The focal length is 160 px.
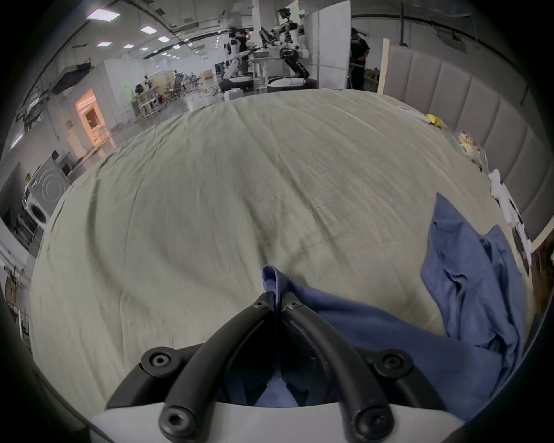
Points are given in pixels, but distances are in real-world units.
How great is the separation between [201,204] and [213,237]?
0.05 m

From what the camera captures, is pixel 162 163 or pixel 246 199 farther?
pixel 162 163

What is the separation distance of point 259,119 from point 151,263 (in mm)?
342

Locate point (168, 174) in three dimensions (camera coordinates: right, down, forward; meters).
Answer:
(-0.175, -0.076, 0.220)

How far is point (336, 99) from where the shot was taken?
446mm

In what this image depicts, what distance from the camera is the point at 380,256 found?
0.13m

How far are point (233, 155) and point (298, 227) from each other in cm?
15.7

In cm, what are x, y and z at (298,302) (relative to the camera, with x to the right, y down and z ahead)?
(1.3, 4.8, 8.9)

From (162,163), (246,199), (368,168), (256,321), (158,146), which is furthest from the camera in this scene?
(158,146)

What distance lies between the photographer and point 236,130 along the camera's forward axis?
0.959ft

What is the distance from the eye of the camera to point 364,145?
0.794 feet

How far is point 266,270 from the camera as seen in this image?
0.12m

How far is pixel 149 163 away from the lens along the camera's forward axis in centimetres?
25.7

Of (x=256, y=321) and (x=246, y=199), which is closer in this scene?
(x=256, y=321)

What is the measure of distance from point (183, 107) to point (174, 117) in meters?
3.71

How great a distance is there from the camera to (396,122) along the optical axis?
1.130 ft

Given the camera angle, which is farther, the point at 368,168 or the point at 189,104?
the point at 189,104

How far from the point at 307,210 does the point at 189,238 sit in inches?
4.80

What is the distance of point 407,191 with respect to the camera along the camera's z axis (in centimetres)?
17.6

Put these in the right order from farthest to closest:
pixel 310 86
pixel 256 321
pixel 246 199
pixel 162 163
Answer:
pixel 310 86 > pixel 162 163 > pixel 246 199 > pixel 256 321

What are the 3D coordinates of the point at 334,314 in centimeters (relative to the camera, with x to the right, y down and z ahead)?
(4.2, 6.9, 10.5)

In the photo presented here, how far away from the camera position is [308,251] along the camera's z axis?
0.447ft

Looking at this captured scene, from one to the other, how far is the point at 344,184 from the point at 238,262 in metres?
0.15
